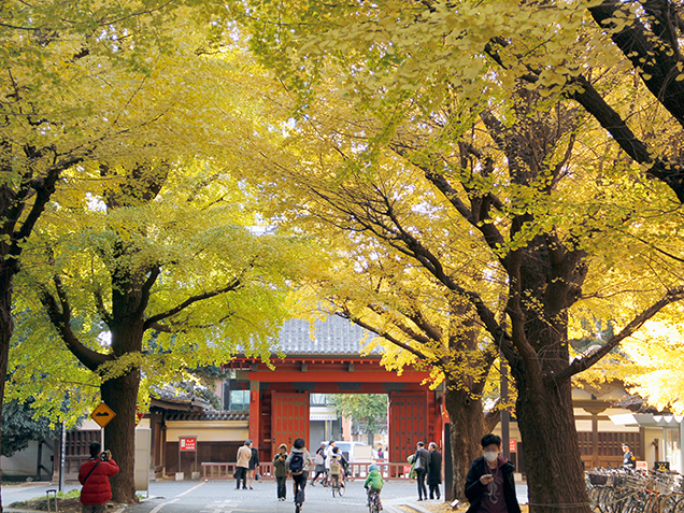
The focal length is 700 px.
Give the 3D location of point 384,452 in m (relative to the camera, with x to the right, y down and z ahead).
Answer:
(3.17, 14.62, 52.19)

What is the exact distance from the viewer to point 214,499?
1934 cm

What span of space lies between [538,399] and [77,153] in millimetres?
7022

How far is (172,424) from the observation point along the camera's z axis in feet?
96.7

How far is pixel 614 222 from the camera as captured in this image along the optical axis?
748cm

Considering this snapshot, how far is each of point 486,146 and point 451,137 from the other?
2.65 meters

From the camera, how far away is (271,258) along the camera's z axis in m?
13.9

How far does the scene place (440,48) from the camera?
20.1 feet

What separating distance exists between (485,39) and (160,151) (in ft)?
19.4

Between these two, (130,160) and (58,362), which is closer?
(130,160)

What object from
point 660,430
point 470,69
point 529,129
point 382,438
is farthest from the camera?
point 382,438

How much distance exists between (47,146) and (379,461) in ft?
79.0

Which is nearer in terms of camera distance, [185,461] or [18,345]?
[18,345]

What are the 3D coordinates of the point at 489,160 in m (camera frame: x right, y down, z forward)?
(2.01, -1.30, 9.51)

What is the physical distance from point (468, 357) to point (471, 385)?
1.26 m

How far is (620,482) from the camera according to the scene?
52.0ft

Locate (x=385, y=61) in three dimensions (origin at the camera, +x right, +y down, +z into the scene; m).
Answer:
(0.37, -1.64, 5.89)

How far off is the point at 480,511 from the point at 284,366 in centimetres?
2212

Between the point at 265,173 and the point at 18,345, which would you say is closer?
the point at 265,173

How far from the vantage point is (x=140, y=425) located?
96.1 ft

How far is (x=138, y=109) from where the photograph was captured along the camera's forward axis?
9.60m

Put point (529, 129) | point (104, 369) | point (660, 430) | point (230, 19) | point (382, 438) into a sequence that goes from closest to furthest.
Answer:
point (230, 19) → point (529, 129) → point (104, 369) → point (660, 430) → point (382, 438)

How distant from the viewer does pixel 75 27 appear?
22.2ft
